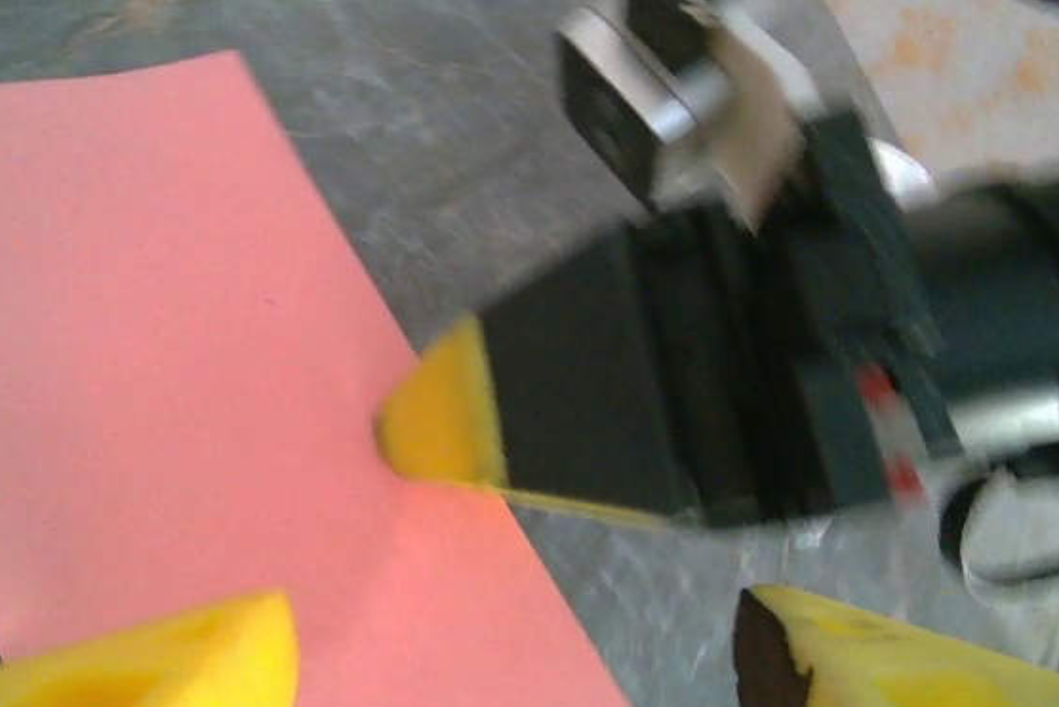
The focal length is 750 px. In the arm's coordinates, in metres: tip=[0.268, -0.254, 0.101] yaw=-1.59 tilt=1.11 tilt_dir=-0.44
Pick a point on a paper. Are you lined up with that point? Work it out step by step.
Paper: pixel (157, 351)
Spot straight below the gripper: (246, 684)
Offset right in the image: about -0.033 m
Offset up in the image: about 0.068 m
Image right, in the arm's axes = (cos(yaw), sin(yaw)) = (cos(-1.59), sin(-1.59)) = (-0.019, -1.000)
Image up, in the arm's axes = (-sin(yaw), cos(yaw)) = (1.000, -0.019)
Move = offset right * image right + offset up * image up = -0.033 * (-0.019, -1.000) + 0.068 * (1.000, -0.019) = (0.069, 0.032) m
New position = tip + move = (0.268, -0.254) + (0.069, 0.032) = (0.337, -0.222) m
Distance to move = sqrt(0.069^2 + 0.032^2) = 0.076 m
Lined up (within 0.02 m)? 0.076 >= 0.02, so no
